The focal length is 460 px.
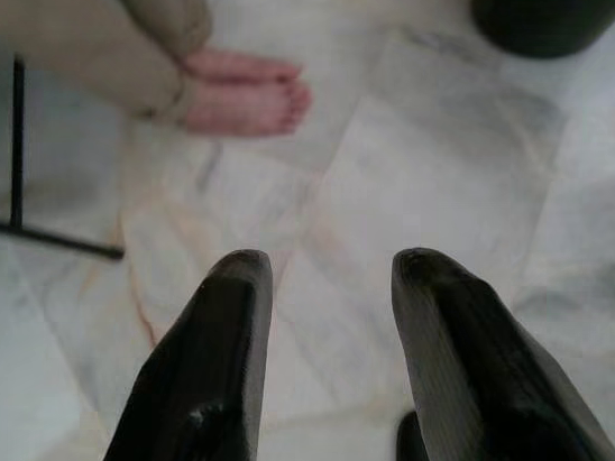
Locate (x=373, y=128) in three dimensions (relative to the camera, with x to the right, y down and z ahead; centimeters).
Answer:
(10.7, -16.9, 75.4)

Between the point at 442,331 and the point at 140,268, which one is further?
the point at 140,268

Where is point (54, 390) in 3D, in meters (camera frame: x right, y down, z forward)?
(-0.397, 0.251, 0.701)

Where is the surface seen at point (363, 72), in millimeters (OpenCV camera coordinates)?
(96, -276, 795)

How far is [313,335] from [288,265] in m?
0.113

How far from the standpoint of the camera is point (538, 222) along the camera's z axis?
26.75 inches

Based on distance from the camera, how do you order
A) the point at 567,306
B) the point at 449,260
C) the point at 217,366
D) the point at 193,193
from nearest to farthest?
1. the point at 217,366
2. the point at 449,260
3. the point at 567,306
4. the point at 193,193

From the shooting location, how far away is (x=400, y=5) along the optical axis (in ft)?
2.746

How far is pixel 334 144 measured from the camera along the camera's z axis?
75.0 cm

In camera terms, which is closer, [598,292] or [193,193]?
[598,292]

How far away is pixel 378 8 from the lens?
83.6cm

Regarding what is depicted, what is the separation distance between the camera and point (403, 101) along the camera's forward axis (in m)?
0.770

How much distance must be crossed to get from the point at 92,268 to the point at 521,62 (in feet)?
2.644

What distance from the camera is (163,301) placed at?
2.332 ft

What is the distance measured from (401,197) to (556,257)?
237 mm

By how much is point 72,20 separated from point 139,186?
0.373m

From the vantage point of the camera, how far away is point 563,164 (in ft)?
2.300

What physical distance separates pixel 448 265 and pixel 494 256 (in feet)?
2.098

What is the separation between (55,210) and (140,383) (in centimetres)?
85.1

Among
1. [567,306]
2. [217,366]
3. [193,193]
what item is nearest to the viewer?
[217,366]

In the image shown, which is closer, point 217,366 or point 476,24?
point 217,366

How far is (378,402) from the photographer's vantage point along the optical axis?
63.6cm

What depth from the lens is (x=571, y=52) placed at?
762mm
